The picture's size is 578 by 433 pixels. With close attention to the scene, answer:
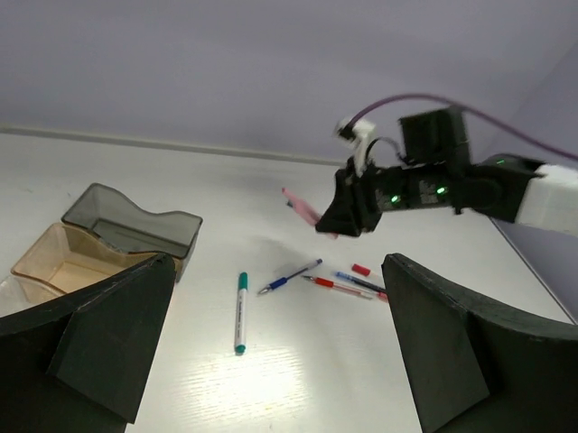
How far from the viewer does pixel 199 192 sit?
62.4cm

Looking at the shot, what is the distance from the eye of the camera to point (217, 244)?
0.557 meters

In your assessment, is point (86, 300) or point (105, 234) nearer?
point (86, 300)

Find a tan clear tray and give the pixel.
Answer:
[68, 262]

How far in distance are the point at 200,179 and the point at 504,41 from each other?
0.685 metres

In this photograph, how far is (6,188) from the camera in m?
0.506

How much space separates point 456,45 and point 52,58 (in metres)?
0.738

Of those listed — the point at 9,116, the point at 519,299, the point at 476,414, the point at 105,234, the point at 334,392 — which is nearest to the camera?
the point at 476,414

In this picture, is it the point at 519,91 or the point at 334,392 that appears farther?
the point at 519,91

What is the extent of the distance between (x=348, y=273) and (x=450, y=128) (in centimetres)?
31.1

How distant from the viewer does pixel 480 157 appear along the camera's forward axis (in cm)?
98.6

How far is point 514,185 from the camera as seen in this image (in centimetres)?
33.8

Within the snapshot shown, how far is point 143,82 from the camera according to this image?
2.028ft

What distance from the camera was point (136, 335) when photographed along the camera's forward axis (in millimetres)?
115

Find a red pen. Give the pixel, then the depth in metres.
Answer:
(339, 287), 0.573 metres

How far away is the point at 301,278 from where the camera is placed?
566mm

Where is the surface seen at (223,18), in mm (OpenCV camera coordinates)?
(-111, -332, 572)

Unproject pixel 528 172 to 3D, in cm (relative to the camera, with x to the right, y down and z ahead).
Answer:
(22.7, -4.7, 33.5)

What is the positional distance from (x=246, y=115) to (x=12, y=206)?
0.423 metres
